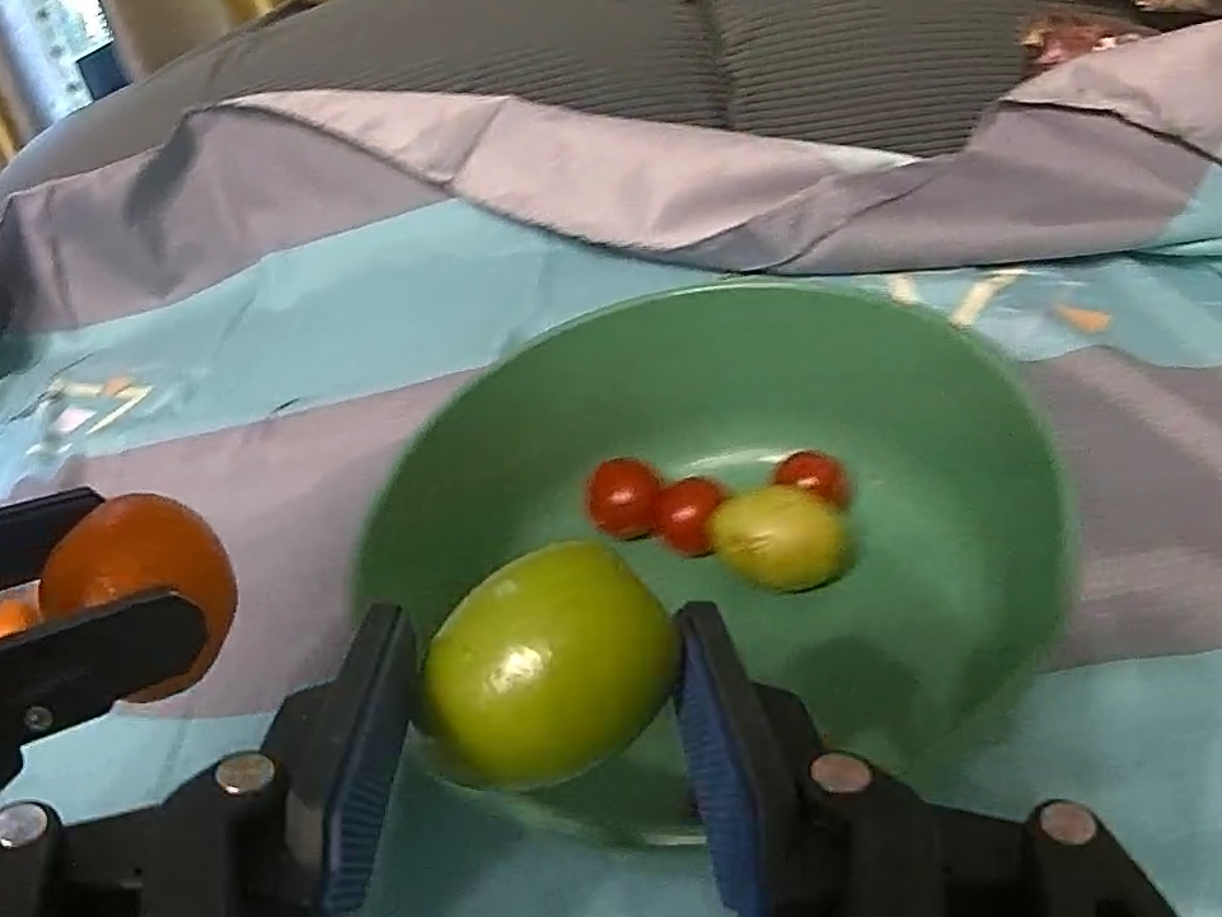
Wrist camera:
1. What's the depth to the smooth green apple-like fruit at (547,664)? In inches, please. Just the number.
3.9
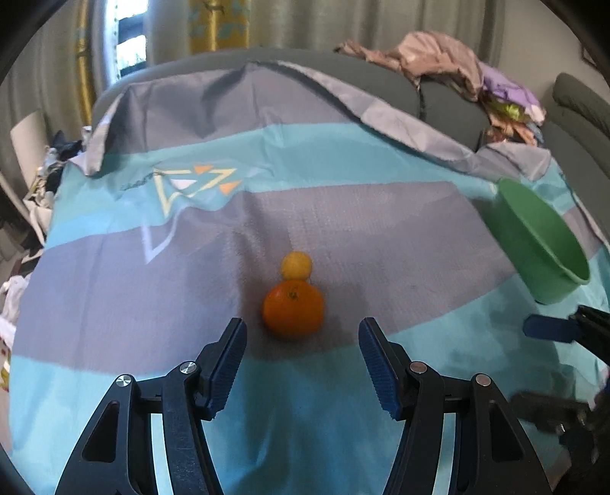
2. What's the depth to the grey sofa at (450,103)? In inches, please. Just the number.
16.6
